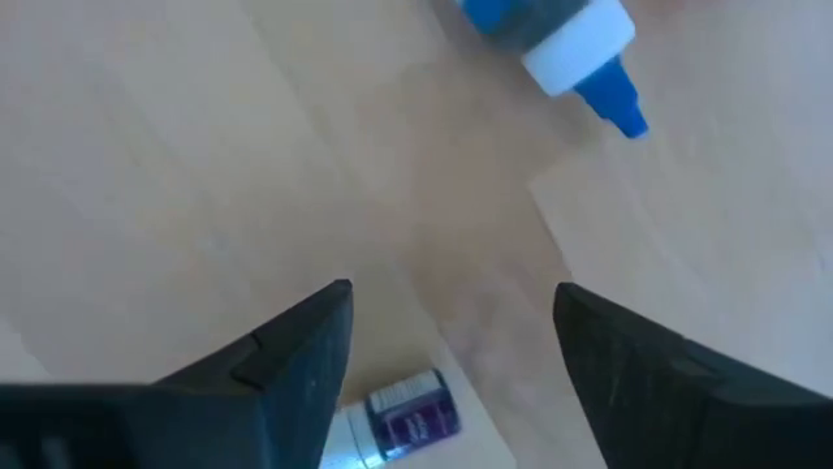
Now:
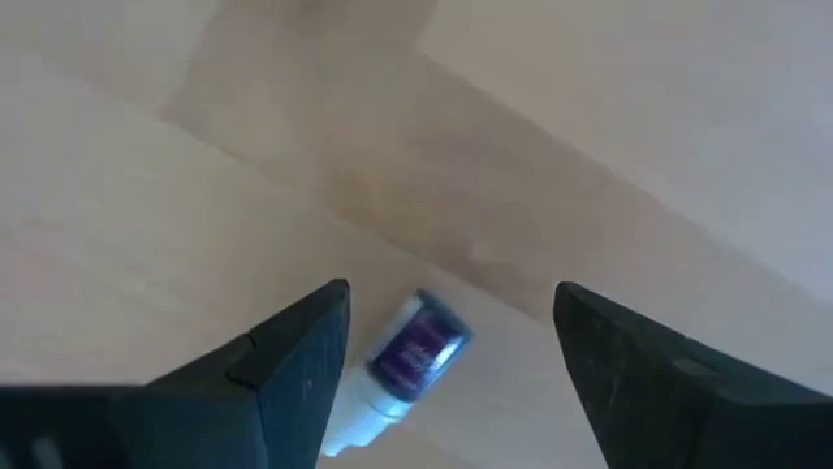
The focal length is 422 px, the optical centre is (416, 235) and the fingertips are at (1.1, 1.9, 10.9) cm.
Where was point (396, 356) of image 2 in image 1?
[399, 416]
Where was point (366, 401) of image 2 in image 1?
[355, 445]
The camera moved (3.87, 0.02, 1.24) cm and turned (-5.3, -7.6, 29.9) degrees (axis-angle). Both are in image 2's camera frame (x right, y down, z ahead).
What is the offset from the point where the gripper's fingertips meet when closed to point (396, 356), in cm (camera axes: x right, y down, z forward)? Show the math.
In image 1: (399, 416)
Lens distortion: small
Corrected for the turn = (399, 416) rotated by (5.3, 7.6, -29.9) degrees = (534, 346)
Shift in x = 534 - 396 = 138 px
Pixels from centre = 534 - 416 = 118 px
Depth = (focal length × move right - pixels from centre × move ahead) / shift = (422 × 3.87 - 118 × 1.24) / 138 = (1633.14 - 146.32) / 138 = 1486.82 / 138 = 10.8 cm
Right of the camera = (x - centre x) × depth / focal length = (396 - 416) × 10.8 / 422 = -0.5 cm
Down from the camera = (y - centre y) × depth / focal length = (356 - 235) × 10.8 / 422 = 3.1 cm
Offset = (right, down, depth) - fingertips = (-0.5, 3.1, 10.8) - (1.1, 1.9, 10.9) = (-1.6, 1.2, -0.1) cm
Is that point where the fingertips would close? maybe
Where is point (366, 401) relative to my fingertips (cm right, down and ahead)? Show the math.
In image 1: (355, 445)
Lens distortion: small
Corrected for the turn = (355, 445) rotated by (5.3, 7.6, -29.9) degrees = (509, 389)
Shift in x = 509 - 366 = 143 px
Pixels from centre = 509 - 416 = 93 px
Depth = (focal length × move right - pixels from centre × move ahead) / shift = (422 × 3.87 - 93 × 1.24) / 143 = (1633.14 - 115.32) / 143 = 1517.82 / 143 = 10.6 cm
Right of the camera = (x - centre x) × depth / focal length = (366 - 416) × 10.6 / 422 = -1.3 cm
Down from the camera = (y - centre y) × depth / focal length = (401 - 235) × 10.6 / 422 = 4.2 cm
Offset = (right, down, depth) - fingertips = (-1.3, 4.2, 10.6) - (1.1, 1.9, 10.9) = (-2.4, 2.3, -0.3) cm
Is that point where the fingertips would close? no
